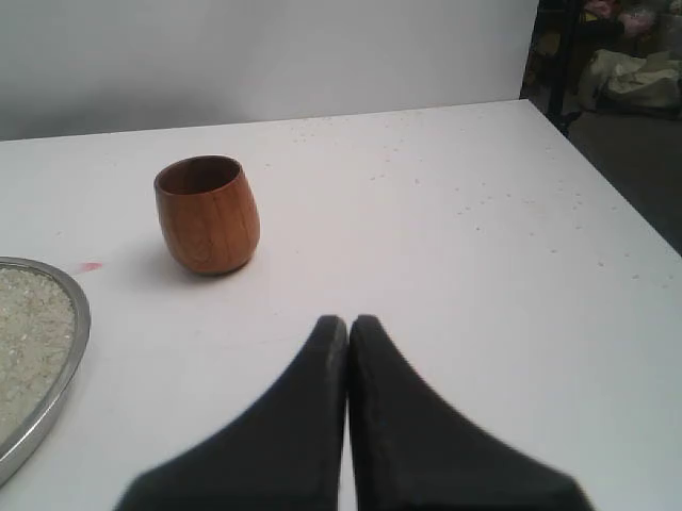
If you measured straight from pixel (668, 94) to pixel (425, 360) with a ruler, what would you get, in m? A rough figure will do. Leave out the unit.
2.43

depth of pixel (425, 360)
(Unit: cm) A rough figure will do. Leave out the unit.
34

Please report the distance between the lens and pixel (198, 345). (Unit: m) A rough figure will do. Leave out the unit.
0.36

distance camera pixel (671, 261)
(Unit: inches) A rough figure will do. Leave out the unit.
16

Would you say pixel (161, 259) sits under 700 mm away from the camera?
yes

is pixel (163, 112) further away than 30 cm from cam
yes

